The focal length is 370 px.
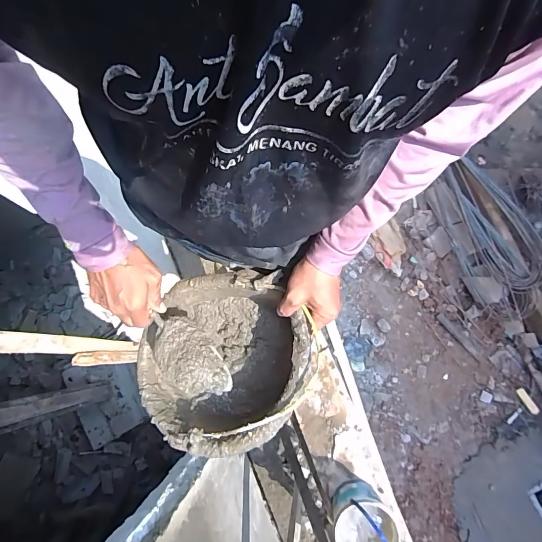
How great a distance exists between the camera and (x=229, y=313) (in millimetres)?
652

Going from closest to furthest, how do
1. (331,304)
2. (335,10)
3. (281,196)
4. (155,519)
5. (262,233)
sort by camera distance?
(335,10) < (281,196) < (262,233) < (331,304) < (155,519)

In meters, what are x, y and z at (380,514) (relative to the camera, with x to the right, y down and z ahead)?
(0.323, 0.723, 1.093)

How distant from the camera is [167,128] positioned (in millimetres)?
264

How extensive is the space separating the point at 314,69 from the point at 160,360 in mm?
446

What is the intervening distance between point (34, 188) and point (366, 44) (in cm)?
36.8

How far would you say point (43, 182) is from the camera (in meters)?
0.39

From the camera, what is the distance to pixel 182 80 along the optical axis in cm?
21.8

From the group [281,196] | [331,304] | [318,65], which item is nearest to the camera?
[318,65]

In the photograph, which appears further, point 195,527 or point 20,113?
point 195,527

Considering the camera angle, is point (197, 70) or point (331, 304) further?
point (331, 304)

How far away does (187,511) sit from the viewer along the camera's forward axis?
118.9cm

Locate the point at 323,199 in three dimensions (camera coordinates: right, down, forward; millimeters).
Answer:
(50, -69, 358)

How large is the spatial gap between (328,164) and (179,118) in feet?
0.39

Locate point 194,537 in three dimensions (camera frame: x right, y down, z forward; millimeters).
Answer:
(-251, 868, 1170)

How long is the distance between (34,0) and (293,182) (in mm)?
208

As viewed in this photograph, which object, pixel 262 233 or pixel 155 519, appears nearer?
pixel 262 233

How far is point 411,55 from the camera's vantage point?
0.659 feet

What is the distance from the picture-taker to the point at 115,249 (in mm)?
458

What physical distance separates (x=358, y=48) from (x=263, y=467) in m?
2.82

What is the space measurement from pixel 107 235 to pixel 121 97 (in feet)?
0.82

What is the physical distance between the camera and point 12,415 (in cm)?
155.6

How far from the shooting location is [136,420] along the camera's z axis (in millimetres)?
2555
